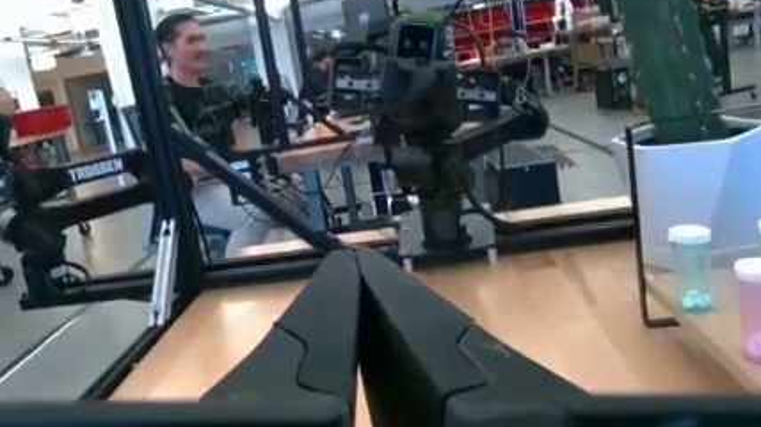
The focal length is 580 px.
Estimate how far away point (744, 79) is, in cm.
481.7
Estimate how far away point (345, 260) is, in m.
0.097
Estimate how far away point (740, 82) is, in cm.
481.8
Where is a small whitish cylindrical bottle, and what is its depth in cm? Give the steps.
Position in the image: (690, 235)
Edge pixels: (689, 224), (692, 311)
Size in pixels = √((692 − 689)² + (311 − 224)²) = 87 px
Real size ≈ 6.6 cm
Distance from the camera = focal length × real size / size in pixels = 580 × 6.6 / 87 = 44.0 cm
